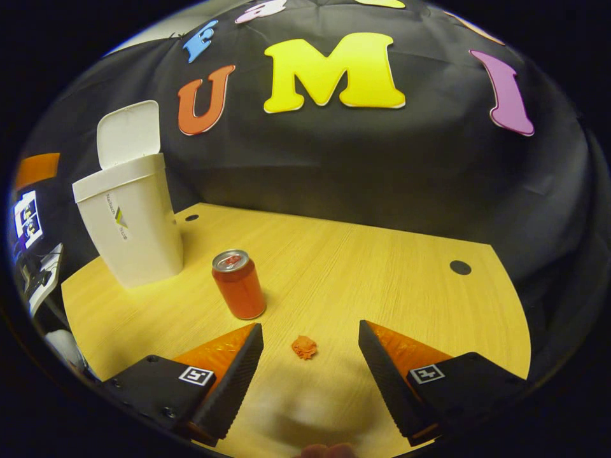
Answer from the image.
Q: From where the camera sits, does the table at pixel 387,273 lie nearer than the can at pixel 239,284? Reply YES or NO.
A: NO
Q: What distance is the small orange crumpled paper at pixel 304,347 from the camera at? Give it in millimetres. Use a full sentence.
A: Along the camera's viewing axis, the small orange crumpled paper at pixel 304,347 is 214 millimetres out.
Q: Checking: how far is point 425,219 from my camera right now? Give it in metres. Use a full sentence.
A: The z-distance from the camera to point 425,219 is 0.460 metres.
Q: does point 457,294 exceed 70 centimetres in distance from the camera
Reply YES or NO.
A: NO
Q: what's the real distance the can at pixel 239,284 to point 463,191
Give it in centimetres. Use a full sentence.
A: A string stretched from the can at pixel 239,284 to point 463,191 would measure 51.1 centimetres.
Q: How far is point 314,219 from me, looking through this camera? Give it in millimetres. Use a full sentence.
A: From where the picture was taken, point 314,219 is about 598 millimetres away.
